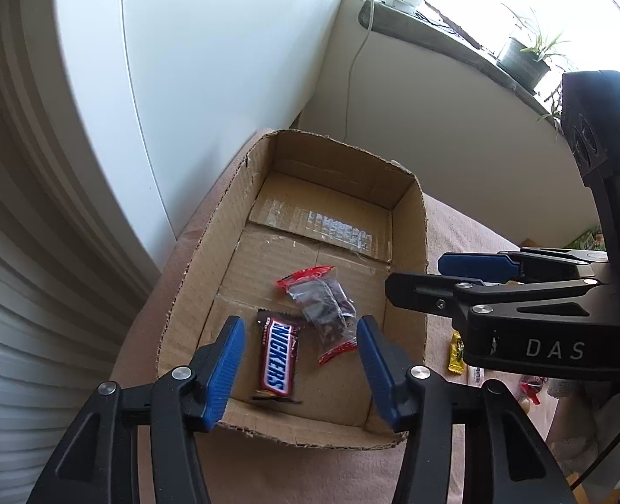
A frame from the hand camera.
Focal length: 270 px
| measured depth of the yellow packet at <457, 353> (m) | 0.234 |
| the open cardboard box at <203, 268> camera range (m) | 0.183 |
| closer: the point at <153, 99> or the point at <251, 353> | point at <153, 99> |
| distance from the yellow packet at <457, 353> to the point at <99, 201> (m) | 0.332 |
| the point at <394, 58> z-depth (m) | 0.506 |
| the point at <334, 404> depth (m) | 0.196 |
